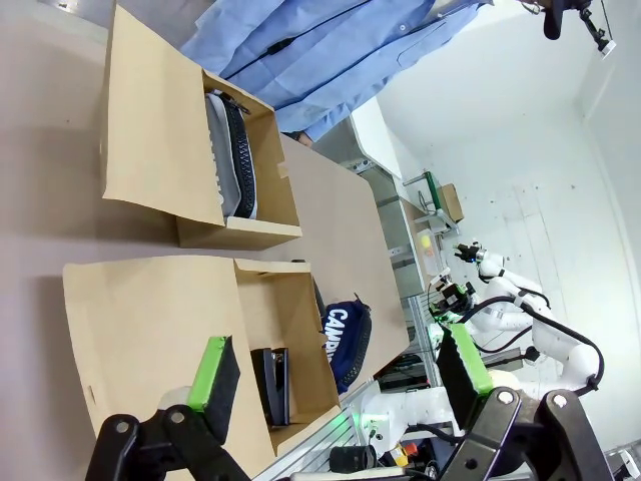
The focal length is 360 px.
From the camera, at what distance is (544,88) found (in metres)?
2.595

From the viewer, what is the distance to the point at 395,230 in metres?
2.542

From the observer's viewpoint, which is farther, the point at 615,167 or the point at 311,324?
the point at 615,167

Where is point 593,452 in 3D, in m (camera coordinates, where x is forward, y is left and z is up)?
(0.061, -0.068, -0.052)

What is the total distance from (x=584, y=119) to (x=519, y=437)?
12.637 feet

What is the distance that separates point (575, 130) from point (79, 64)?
3.759 meters

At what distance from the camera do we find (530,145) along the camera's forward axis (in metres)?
2.960

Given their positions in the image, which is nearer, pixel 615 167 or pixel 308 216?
pixel 308 216

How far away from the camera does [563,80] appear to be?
246.9 cm

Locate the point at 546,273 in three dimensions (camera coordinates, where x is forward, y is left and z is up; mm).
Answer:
(2760, -1985, -239)

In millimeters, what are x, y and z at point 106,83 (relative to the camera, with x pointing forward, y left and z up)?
(242, 176, 133)

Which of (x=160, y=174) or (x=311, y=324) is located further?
(x=311, y=324)

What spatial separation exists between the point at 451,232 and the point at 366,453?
2.464 metres

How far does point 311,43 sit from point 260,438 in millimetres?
713

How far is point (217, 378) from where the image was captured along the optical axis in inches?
4.48

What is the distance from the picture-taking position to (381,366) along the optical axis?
91.5 centimetres

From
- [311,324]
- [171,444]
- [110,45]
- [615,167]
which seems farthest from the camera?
[615,167]

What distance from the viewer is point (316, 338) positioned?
0.564 m

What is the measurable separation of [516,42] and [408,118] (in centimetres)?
117.1

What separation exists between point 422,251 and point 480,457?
203.7 cm

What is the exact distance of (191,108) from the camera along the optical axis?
40.9 centimetres

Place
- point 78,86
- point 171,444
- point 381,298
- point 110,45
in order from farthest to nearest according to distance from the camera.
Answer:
1. point 381,298
2. point 78,86
3. point 110,45
4. point 171,444

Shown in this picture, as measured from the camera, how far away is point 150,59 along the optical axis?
12.90 inches
